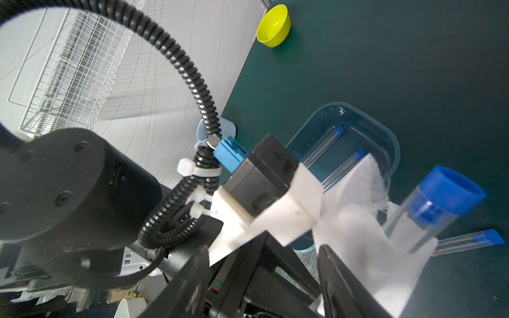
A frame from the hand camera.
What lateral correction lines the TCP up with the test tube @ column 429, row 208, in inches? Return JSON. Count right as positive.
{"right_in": 2.6}

